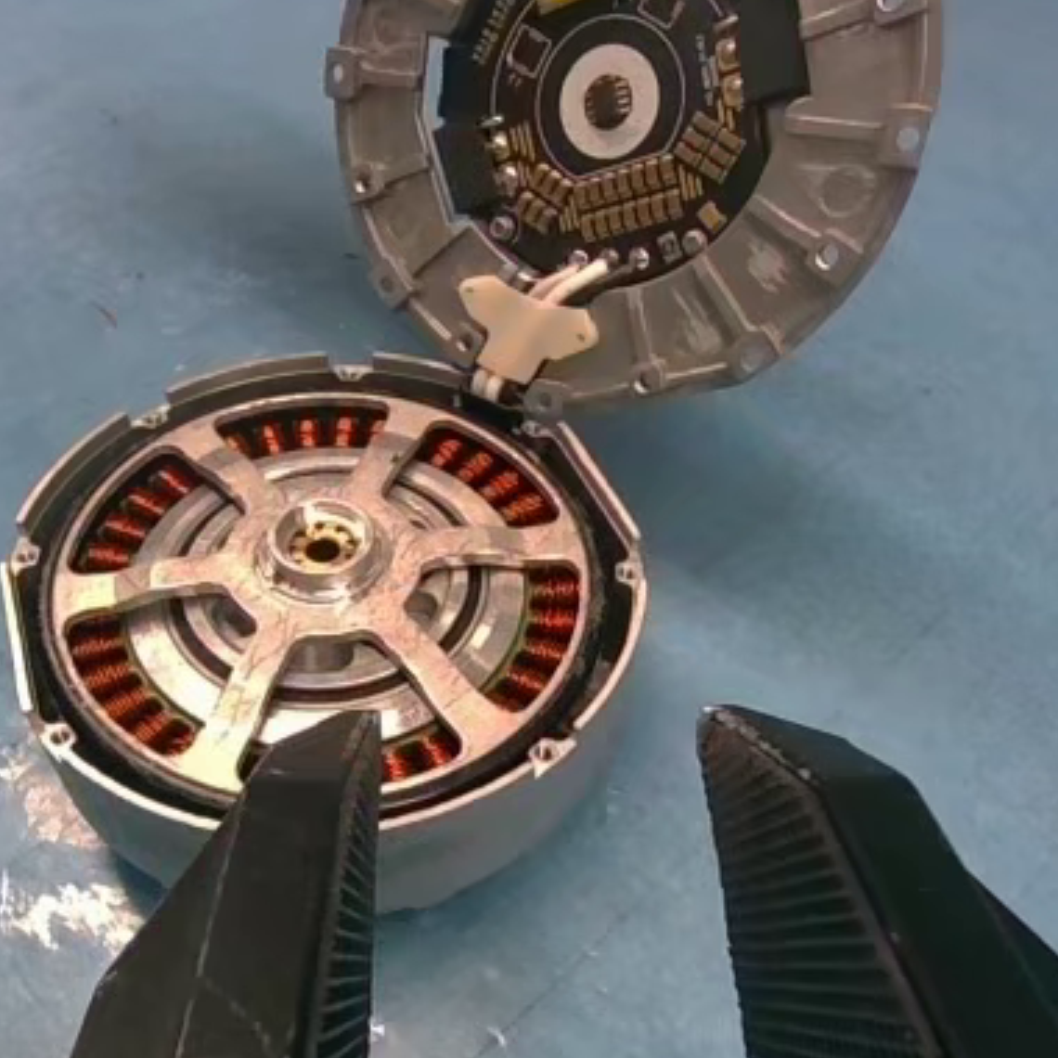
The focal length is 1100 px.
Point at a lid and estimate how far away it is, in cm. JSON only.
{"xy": [625, 168], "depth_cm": 17.3}
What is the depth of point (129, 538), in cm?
17.5
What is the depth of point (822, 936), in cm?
7.3
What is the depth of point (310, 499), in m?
0.168
